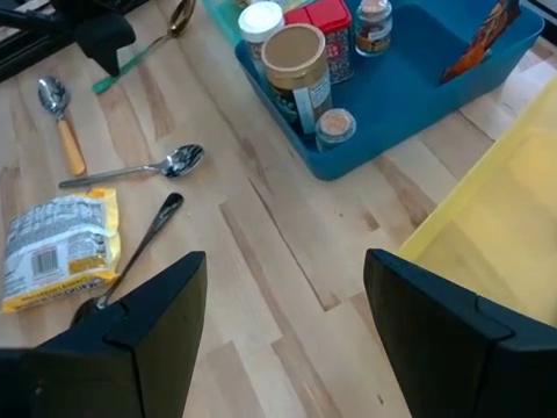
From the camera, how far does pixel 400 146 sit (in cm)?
40.3

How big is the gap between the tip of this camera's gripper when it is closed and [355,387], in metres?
0.25

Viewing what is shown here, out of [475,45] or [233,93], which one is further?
[233,93]

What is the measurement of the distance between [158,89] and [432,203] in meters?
0.38

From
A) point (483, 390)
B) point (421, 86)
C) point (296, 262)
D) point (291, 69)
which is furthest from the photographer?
point (421, 86)

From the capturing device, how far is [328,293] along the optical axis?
0.35 m

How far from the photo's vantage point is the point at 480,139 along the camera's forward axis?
15.34 inches

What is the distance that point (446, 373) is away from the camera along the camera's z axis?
7.7 cm

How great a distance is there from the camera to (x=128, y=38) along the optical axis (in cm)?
43.5

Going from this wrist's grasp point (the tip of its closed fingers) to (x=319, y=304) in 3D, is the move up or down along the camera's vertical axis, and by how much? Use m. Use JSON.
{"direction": "down", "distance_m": 0.070}

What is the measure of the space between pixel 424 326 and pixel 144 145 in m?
0.45

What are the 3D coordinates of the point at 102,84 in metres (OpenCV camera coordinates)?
(-0.257, -0.182, 0.535)

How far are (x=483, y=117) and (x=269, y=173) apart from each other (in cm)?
22.9

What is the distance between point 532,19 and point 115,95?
1.621 ft

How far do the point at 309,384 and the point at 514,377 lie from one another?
0.948ft

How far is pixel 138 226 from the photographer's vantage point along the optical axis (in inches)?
16.49

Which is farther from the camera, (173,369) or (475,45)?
(475,45)

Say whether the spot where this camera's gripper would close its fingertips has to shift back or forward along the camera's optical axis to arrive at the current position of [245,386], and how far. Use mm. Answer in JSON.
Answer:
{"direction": "forward", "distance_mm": 221}

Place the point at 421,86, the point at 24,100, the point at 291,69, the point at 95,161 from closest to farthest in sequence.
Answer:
the point at 291,69 → the point at 421,86 → the point at 95,161 → the point at 24,100

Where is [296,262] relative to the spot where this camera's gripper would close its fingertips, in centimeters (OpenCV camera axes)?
(1.2, 3.4, 26.0)

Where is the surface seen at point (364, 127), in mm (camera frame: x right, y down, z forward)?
(94, -90, 420)

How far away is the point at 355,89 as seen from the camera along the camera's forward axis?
0.44 meters

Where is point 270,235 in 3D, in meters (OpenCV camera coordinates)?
(-0.008, 0.026, 0.387)

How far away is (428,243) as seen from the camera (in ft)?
1.16

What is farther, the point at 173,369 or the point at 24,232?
the point at 24,232

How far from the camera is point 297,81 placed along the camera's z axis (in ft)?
1.12

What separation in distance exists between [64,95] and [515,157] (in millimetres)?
577
